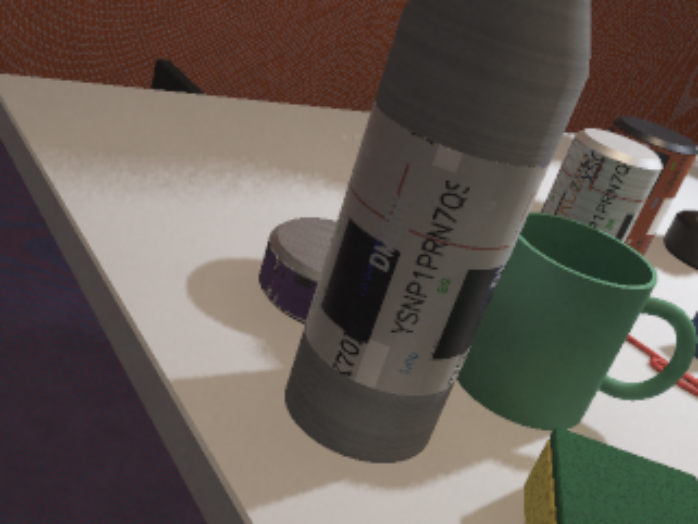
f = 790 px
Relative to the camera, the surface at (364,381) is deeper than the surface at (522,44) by 6.2 centimetres.
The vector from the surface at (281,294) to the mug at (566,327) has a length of 15.6 centimetres.
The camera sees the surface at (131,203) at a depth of 51.7 centimetres.
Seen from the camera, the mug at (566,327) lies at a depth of 39.1 centimetres.
